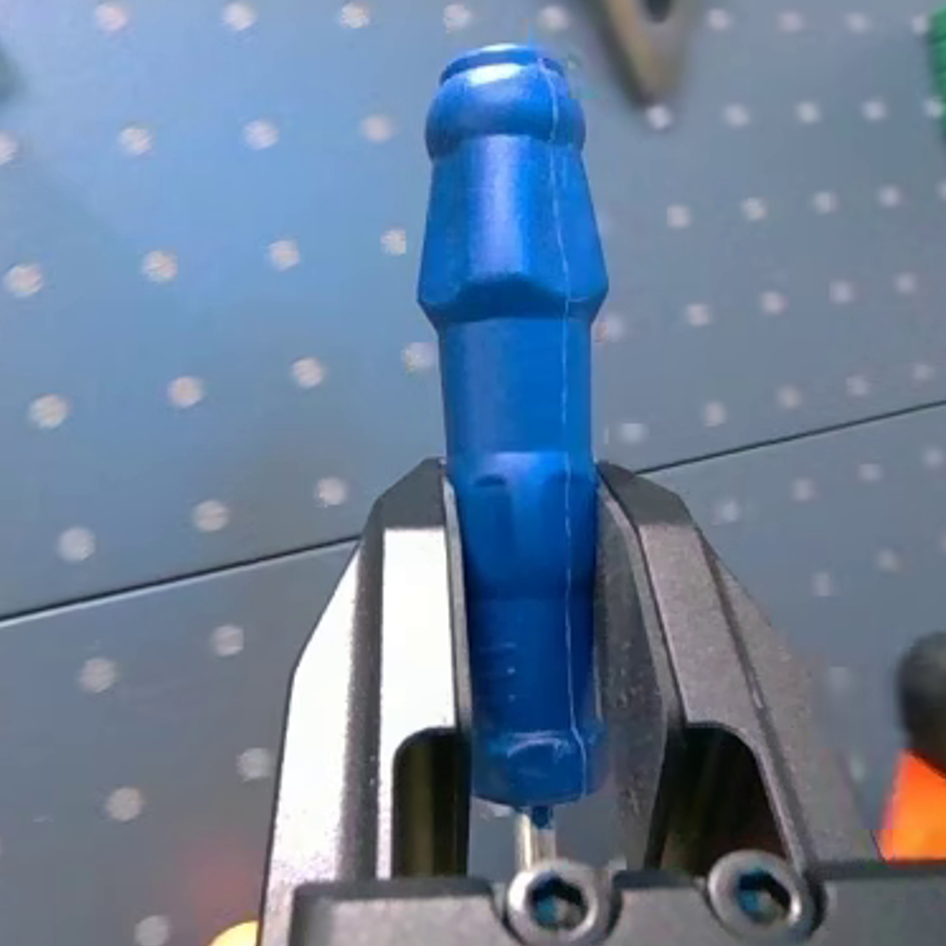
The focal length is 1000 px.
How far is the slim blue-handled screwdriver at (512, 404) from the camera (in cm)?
16.9
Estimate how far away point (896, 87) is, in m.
0.281
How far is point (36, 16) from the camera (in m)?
0.187
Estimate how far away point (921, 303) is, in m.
0.276
